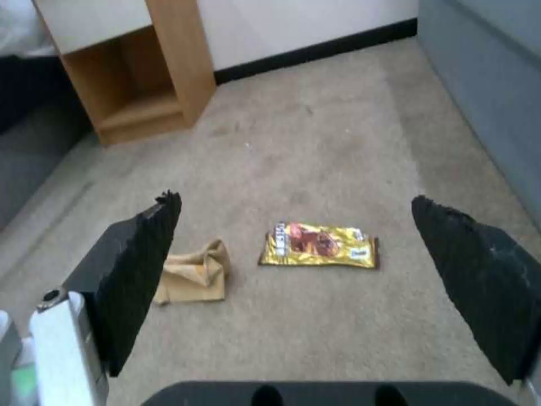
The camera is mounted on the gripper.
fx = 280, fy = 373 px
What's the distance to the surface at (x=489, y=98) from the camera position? Looking through the camera, the surface at (x=489, y=98) is about 0.486 m away.
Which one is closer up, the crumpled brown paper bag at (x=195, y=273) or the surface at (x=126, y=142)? Of the crumpled brown paper bag at (x=195, y=273) and the surface at (x=126, y=142), the shallower in depth is the crumpled brown paper bag at (x=195, y=273).
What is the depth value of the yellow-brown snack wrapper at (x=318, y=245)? Seen from the camera, the yellow-brown snack wrapper at (x=318, y=245) lies at a depth of 0.490 m.
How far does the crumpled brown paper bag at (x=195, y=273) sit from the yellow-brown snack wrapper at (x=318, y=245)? Between the yellow-brown snack wrapper at (x=318, y=245) and the crumpled brown paper bag at (x=195, y=273), the distance is 0.217 m.
